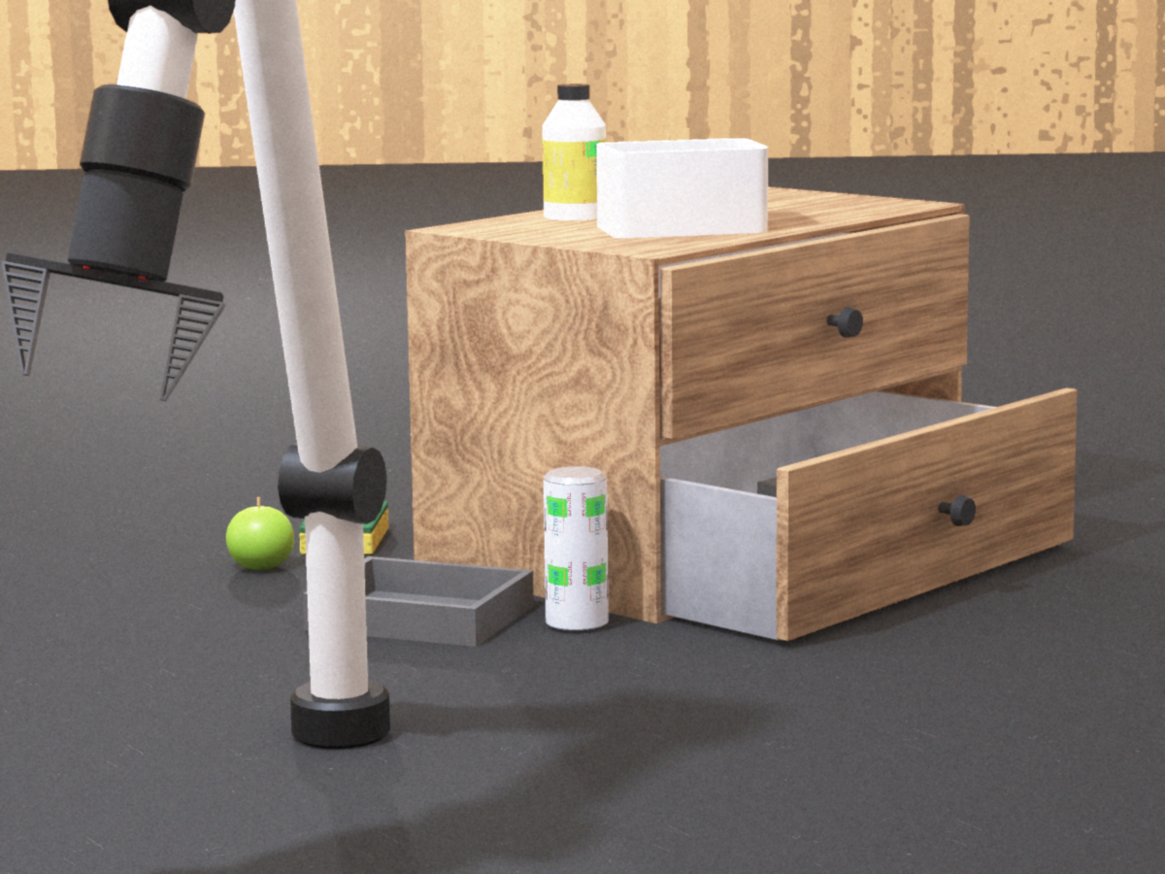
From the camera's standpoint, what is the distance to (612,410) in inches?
89.84

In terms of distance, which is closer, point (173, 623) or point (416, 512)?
point (173, 623)

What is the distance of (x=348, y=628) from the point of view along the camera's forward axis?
1967mm

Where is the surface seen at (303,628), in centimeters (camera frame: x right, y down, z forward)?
(-23.7, 16.3, 228.6)

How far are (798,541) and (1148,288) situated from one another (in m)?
1.972

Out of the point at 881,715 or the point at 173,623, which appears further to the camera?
the point at 173,623

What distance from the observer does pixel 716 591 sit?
7.383 ft

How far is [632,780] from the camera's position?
74.69 inches

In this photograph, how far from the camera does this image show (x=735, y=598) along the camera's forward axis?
2238 millimetres

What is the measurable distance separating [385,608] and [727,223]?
0.458m

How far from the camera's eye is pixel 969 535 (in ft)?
7.832

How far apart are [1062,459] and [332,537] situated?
827 mm

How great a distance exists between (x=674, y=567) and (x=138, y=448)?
0.936 m

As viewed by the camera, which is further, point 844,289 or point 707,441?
point 707,441

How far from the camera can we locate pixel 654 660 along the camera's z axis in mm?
2181

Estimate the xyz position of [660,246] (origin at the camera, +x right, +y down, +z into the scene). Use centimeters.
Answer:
(6.7, -16.3, 230.2)

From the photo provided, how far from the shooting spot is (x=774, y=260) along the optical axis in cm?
232.5
